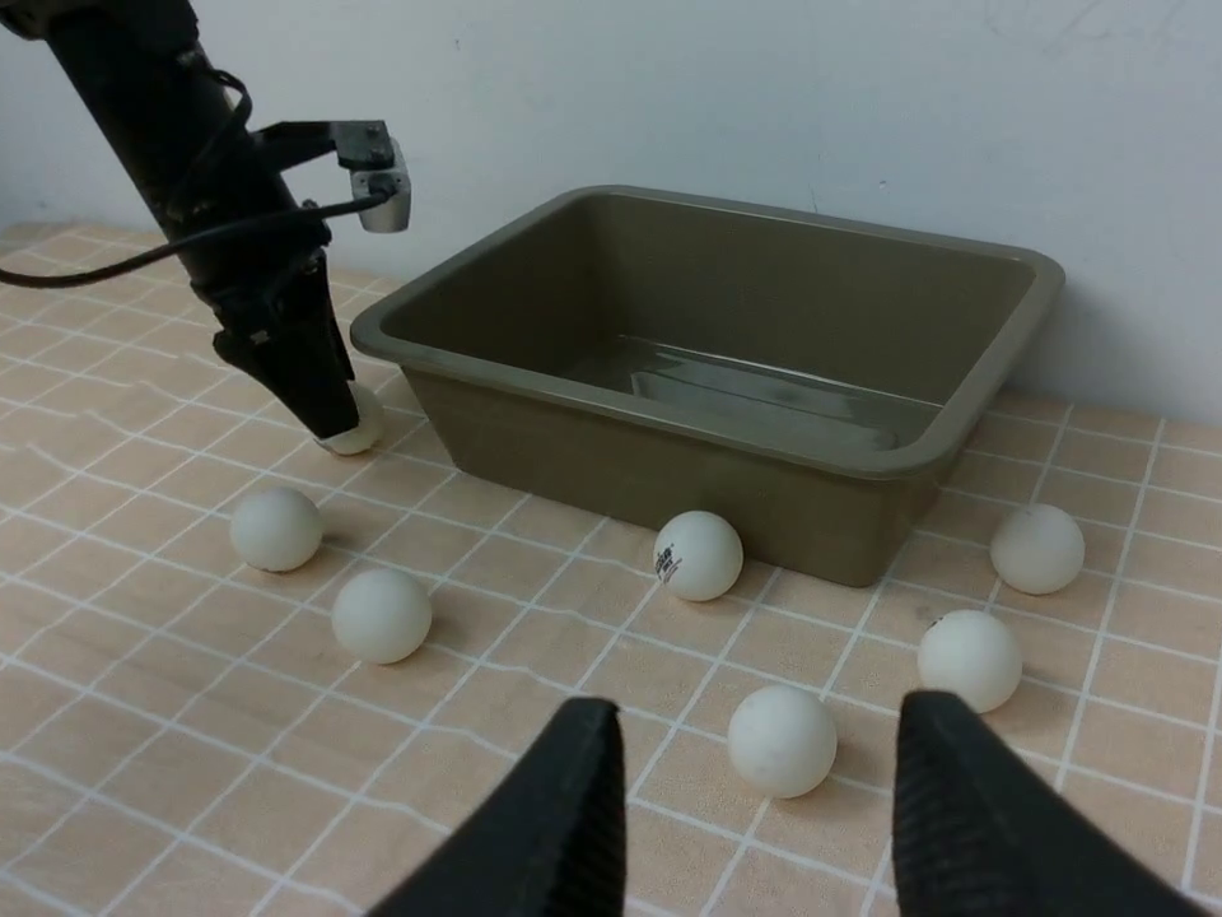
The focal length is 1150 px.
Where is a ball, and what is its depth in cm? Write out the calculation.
Location: (783, 730)
Opposite edges: (782, 685), (782, 797)
Apparent span = 797 - 685 = 112 px
Actual span: about 4.0 cm
Distance = focal length * actual span / apparent span = 1150 * 4.0 / 112 = 41.1 cm
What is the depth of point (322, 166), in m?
0.798
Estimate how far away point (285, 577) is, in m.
0.551
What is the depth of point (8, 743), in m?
0.470
